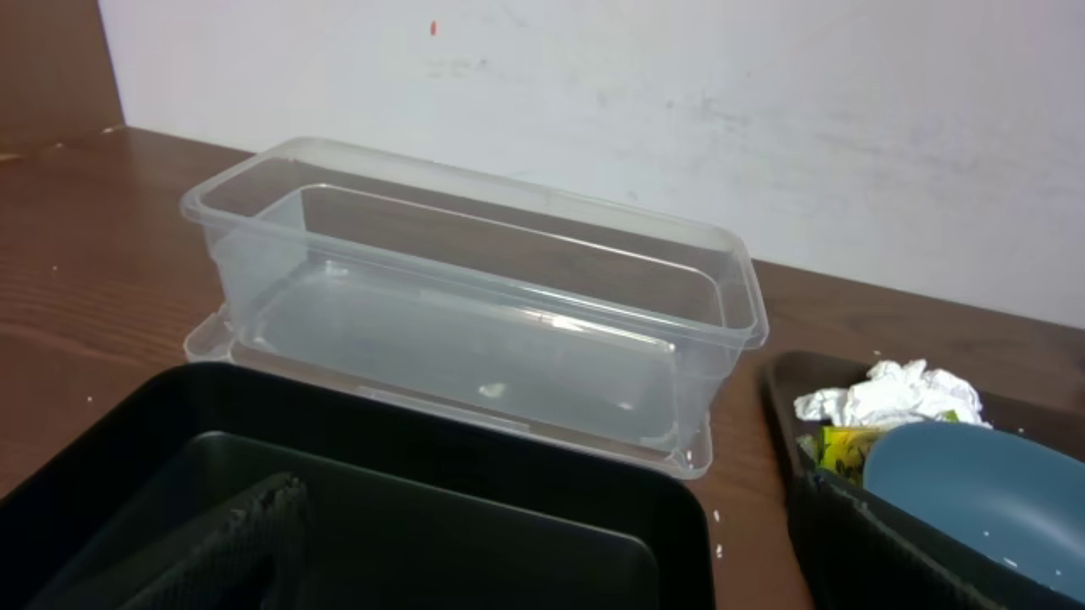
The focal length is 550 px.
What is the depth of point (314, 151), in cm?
39.1
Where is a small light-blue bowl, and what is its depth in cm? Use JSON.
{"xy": [992, 488], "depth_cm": 32.0}
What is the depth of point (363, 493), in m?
0.276
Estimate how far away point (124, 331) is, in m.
0.350
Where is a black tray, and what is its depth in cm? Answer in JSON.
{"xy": [472, 517], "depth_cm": 27.7}
